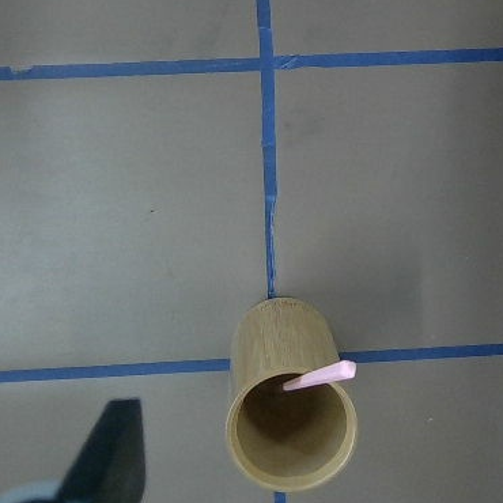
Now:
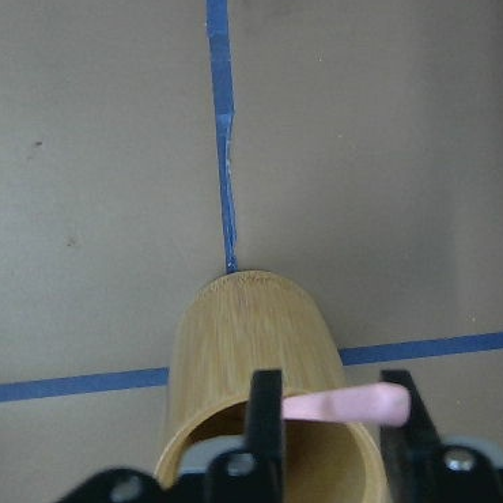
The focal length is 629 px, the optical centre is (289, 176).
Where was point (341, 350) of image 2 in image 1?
[342, 352]
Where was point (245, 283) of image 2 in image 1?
[280, 305]
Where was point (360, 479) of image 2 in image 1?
[344, 425]
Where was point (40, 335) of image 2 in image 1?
[145, 333]
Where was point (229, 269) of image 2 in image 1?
[269, 296]
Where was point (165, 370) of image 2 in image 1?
[227, 360]
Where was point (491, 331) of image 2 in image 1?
[445, 345]
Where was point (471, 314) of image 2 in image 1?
[431, 333]
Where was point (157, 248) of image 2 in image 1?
[223, 280]
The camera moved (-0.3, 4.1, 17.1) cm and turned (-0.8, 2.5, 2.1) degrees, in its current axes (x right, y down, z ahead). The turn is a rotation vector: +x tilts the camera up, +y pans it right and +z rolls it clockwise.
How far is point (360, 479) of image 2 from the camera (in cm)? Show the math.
Match in image 1: (344, 425)
Lens distortion: small
Without the rotation = (344, 425) rotated by (0.8, -2.5, -2.1) degrees = (325, 412)
Disparity in y = 412 - 479 = -67 px
Pixels from centre = 412 - 176 = 236 px
Depth = (focal length × move down - pixels from centre × move ahead) / disparity = (629 × 4.1 - 236 × 17.1) / (-67) = (2578.9 - 4035.6) / (-67) = -1456.7 / (-67) = 21.7 cm
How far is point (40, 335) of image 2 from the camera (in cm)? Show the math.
Match in image 1: (145, 333)
Lens distortion: small
Without the rotation = (145, 333) rotated by (0.8, -2.5, -2.1) degrees = (122, 331)
Disparity in x = 122 - 40 = 82 px
Pixels from centre = 122 - 289 = -167 px
Depth = (focal length × move right - pixels from centre × move ahead) / disparity = (629 × (-0.3) - (-167) × 17.1) / 82 = (-188.7 - (-2855.7)) / 82 = 2667 / 82 = 32.5 cm
